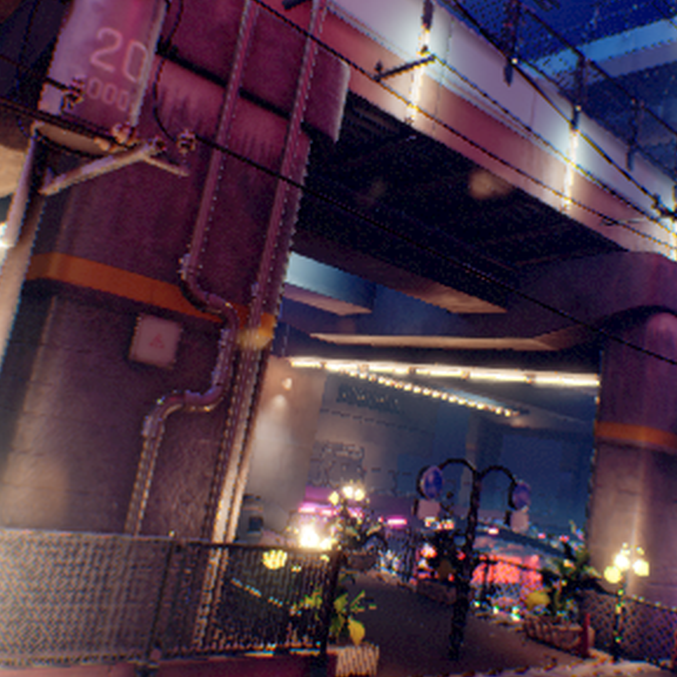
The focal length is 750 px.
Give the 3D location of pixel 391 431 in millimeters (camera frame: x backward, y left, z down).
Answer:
(-71217, -5057, 8298)

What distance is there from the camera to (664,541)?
59.5 feet

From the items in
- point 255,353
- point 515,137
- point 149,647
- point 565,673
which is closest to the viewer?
point 149,647

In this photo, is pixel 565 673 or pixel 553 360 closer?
pixel 565 673

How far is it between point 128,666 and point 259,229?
5.59 m

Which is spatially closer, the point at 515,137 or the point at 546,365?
the point at 515,137

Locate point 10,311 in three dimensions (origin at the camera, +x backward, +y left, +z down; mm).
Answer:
(-6816, 2928, -277)

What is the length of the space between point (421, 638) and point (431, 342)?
1050 cm

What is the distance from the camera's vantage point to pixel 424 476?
13.3 metres

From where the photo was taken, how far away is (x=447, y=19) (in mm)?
14058

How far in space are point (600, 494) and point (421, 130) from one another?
33.0 feet

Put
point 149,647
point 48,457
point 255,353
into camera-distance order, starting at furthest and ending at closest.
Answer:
point 255,353 > point 48,457 > point 149,647

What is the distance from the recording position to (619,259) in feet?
60.3

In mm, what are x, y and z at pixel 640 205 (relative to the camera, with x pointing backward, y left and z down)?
(-18774, -7729, -3459)

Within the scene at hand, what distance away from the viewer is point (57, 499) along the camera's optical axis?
8961mm

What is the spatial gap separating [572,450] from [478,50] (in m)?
61.1

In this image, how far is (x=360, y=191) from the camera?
17.3 metres

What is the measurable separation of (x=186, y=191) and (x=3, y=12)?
196 inches

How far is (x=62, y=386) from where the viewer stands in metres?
8.95

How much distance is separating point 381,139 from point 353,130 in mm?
602

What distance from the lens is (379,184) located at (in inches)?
677

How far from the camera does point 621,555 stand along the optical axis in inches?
656

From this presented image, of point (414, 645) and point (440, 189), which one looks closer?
point (414, 645)
